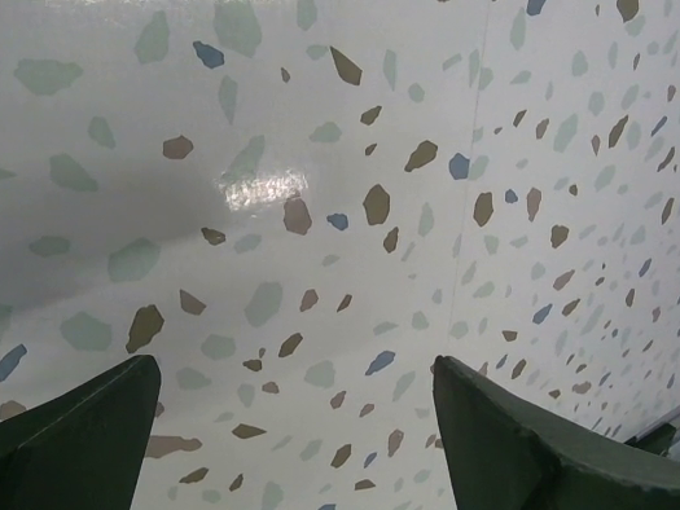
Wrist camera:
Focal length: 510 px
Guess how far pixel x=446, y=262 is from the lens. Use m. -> Roughly 0.267 m
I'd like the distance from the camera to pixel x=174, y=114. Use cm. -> Roughly 16.6 cm
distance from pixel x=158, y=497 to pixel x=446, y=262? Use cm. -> Roughly 18.0 cm
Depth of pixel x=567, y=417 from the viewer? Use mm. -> Roughly 425 mm
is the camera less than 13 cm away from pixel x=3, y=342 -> Nope
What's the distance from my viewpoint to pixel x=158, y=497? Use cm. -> Roughly 21.9 cm
